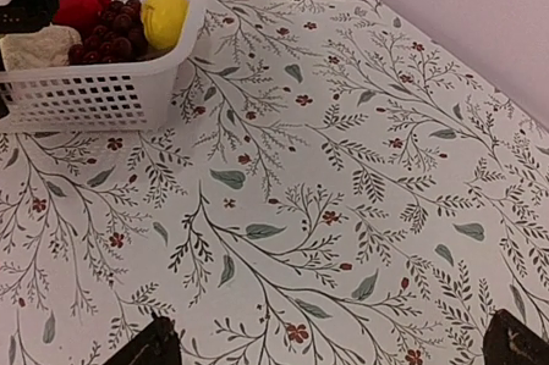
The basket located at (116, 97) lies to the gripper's left.
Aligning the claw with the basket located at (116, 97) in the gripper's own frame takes 18.0 cm to the left and 3.0 cm down.
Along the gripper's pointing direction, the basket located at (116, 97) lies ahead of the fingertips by 24.6 cm.
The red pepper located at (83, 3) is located 44.1 cm from the end effector's fingertips.
